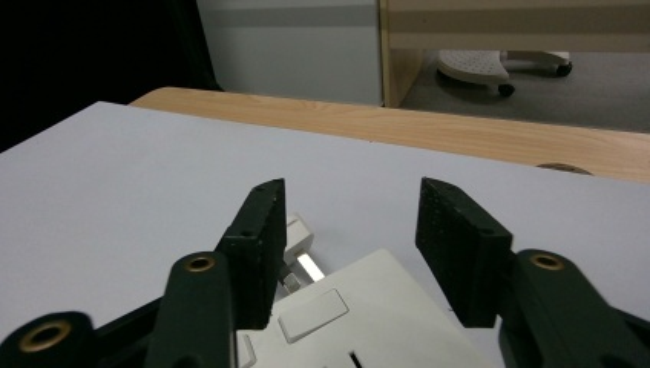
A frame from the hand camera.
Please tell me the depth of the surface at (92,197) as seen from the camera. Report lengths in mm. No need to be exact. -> That's 289mm.
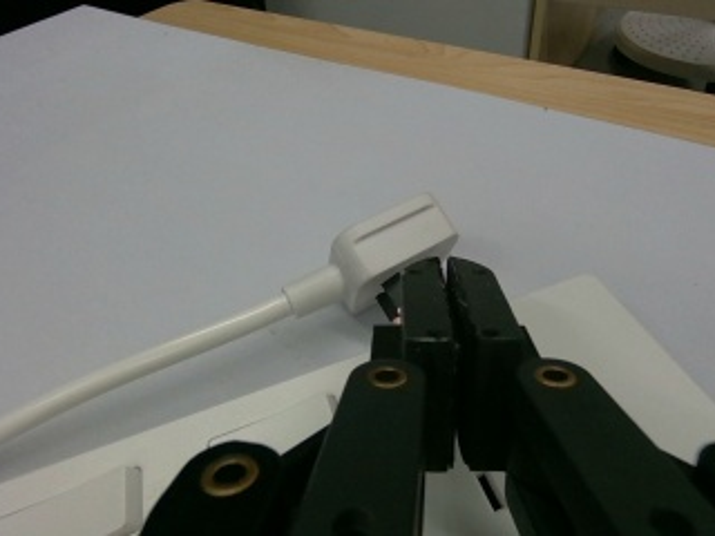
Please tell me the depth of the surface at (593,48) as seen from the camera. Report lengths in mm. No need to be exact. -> That's 1628mm.
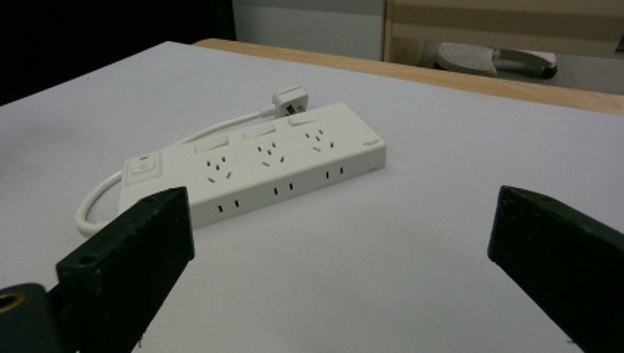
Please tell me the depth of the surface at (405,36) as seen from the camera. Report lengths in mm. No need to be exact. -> That's 1431mm.
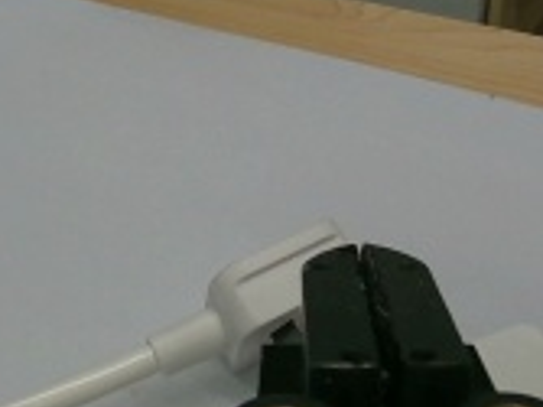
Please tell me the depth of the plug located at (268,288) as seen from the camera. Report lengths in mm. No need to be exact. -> That's 158mm.
